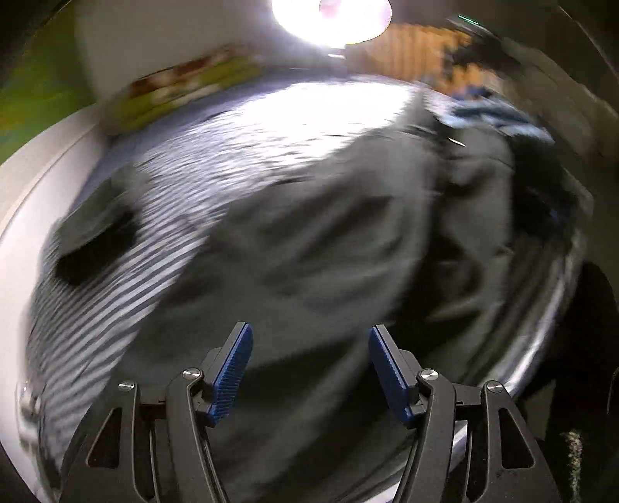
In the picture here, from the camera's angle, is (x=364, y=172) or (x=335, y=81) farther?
(x=335, y=81)

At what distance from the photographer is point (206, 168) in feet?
1.281

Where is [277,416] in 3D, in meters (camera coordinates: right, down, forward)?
(-0.026, 0.125, 0.160)

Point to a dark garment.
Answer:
(97, 240)

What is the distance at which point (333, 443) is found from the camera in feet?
0.468

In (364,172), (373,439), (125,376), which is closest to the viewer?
(373,439)

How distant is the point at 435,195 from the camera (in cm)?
26.4

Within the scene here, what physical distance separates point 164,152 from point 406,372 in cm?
69.6

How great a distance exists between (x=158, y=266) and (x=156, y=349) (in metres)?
0.113

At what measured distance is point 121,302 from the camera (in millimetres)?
245

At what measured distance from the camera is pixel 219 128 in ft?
1.696

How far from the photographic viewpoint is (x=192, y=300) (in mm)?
231

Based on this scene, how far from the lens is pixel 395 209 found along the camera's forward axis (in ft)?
0.859

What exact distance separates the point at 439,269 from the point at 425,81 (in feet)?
3.185

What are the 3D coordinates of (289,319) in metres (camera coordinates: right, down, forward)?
(-0.019, 0.052, 0.208)

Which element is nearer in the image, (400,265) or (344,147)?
(400,265)

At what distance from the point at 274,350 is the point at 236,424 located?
0.076 m

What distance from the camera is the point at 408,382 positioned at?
70 millimetres

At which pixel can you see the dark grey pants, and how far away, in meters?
[317, 248], 0.247 meters
